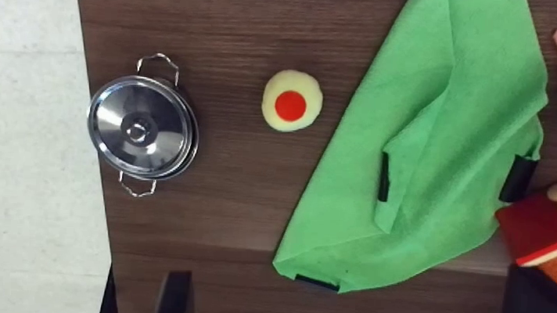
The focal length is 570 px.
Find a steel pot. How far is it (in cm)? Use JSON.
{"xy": [141, 117], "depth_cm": 53.4}
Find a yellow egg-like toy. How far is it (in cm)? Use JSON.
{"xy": [291, 98], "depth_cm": 51.4}
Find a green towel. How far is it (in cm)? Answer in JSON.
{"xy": [447, 102], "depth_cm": 50.5}
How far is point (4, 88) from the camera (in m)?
1.404
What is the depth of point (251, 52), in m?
0.521
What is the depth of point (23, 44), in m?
1.336
